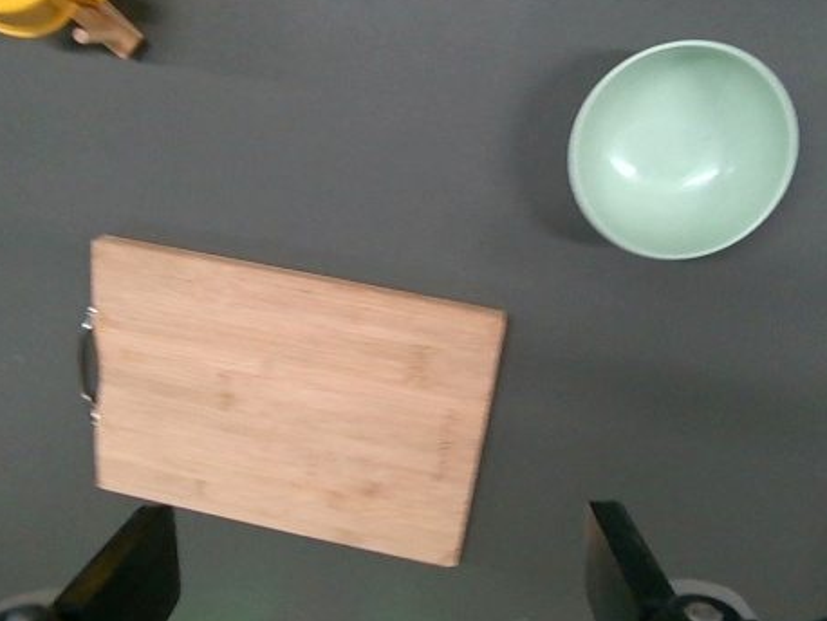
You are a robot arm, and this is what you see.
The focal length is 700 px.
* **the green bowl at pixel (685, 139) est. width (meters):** 0.135
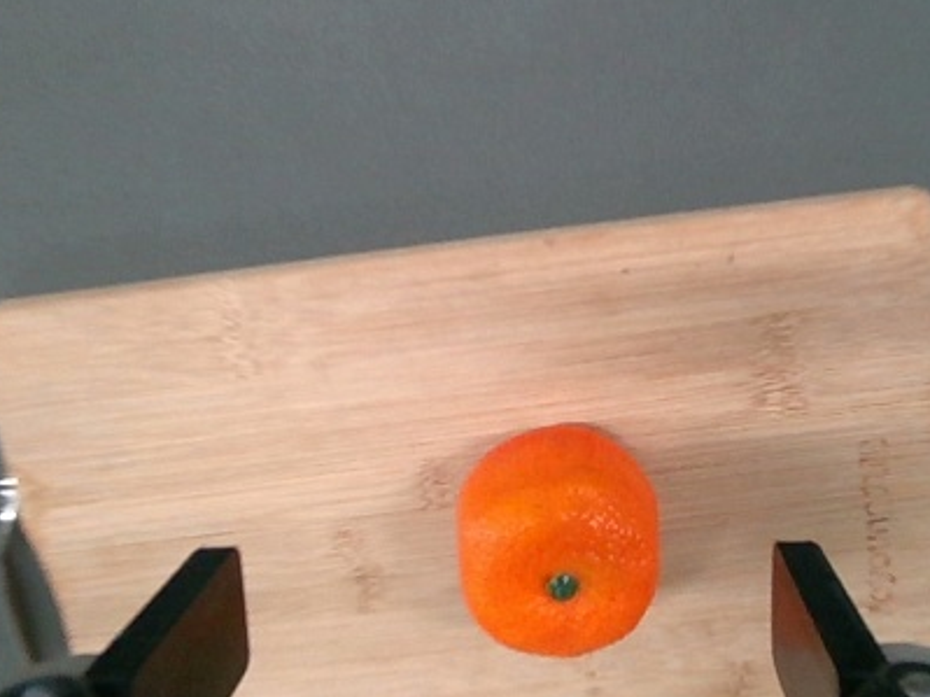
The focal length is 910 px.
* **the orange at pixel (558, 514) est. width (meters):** 0.060
